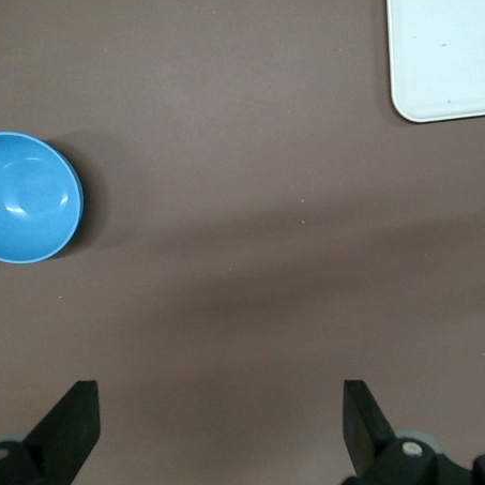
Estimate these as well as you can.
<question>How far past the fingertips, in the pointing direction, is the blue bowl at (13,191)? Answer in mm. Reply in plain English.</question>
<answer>Ignoring sideways offset, the blue bowl at (13,191) is ahead of the fingertips along the gripper's axis by 297 mm.</answer>
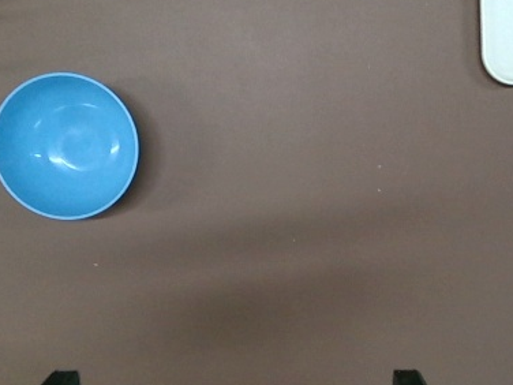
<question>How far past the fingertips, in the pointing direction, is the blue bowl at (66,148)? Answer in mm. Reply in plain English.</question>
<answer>Ignoring sideways offset, the blue bowl at (66,148) is ahead of the fingertips along the gripper's axis by 362 mm.</answer>
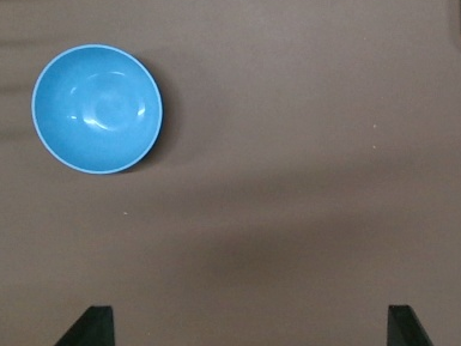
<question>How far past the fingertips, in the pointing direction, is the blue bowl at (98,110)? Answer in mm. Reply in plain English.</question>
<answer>Ignoring sideways offset, the blue bowl at (98,110) is ahead of the fingertips along the gripper's axis by 361 mm.</answer>
